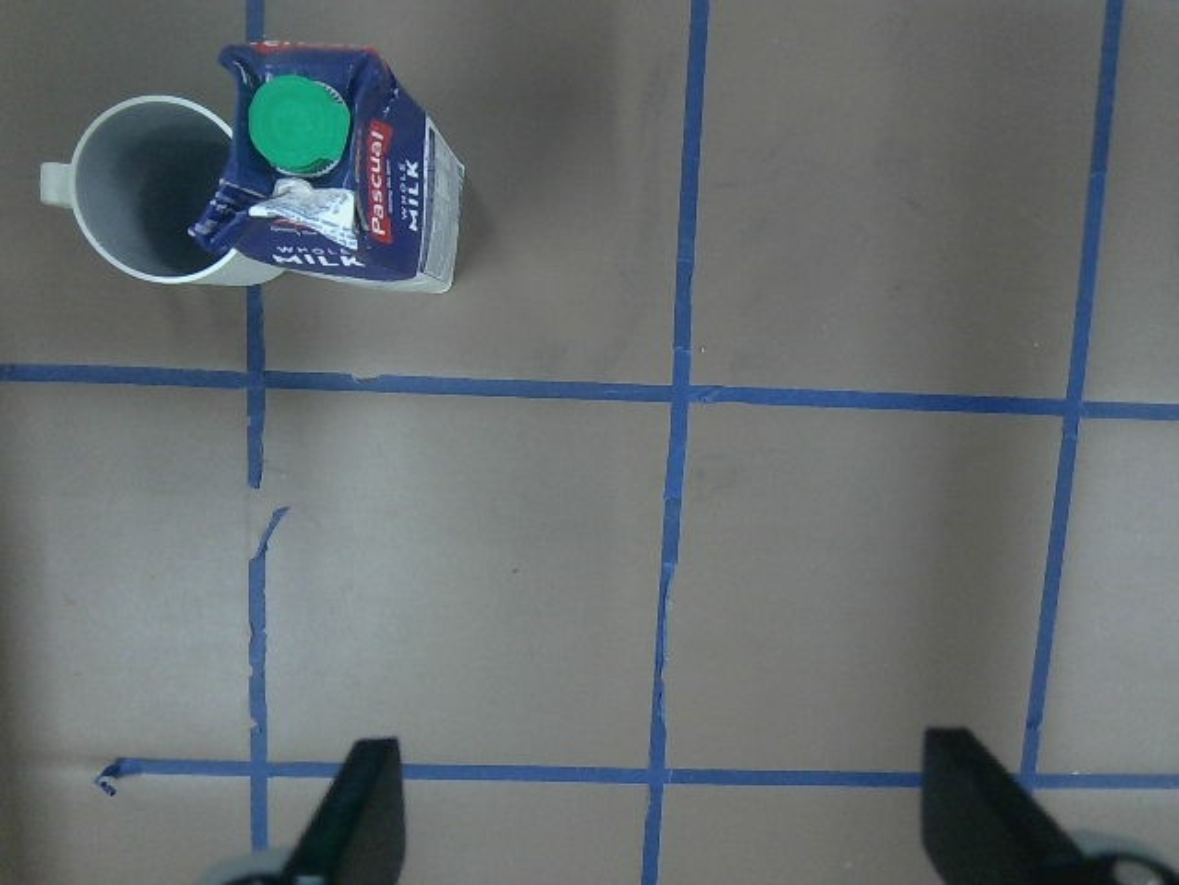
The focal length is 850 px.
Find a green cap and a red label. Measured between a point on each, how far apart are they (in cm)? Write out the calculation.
Green cap: at (301, 120), depth ≈ 28.7 cm
Red label: at (378, 139), depth ≈ 30.7 cm
Difference in the image plane ≈ 2.1 cm
Depth difference = 30.7 - 28.7 = 2.0 cm
Straight-line distance = √(difference in the image plane² + depth difference²) = √(2.1² + 2.0²) = 2.9 cm
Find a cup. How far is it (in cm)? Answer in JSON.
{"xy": [137, 183], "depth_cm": 42.5}
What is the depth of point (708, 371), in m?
0.500
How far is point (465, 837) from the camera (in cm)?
53.5
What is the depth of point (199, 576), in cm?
50.3
